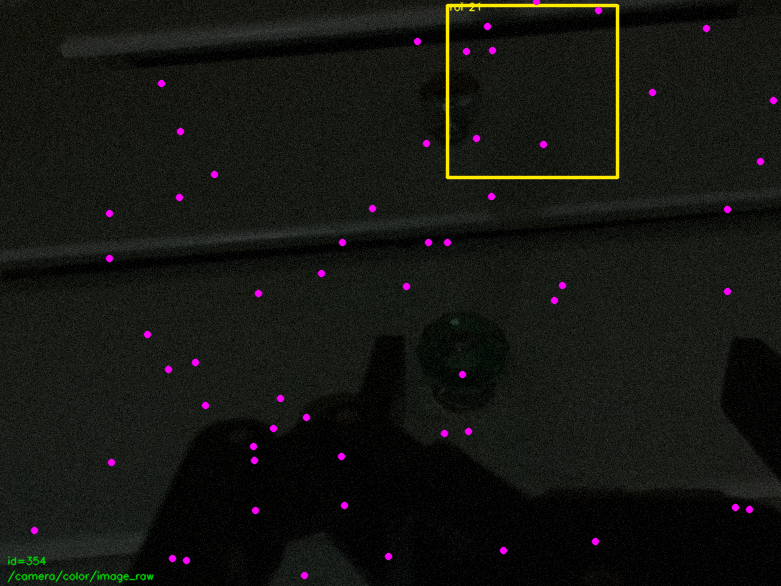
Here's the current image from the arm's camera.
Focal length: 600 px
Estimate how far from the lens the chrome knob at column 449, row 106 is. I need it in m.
About 0.277 metres from the camera.
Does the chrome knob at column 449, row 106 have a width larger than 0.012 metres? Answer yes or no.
yes
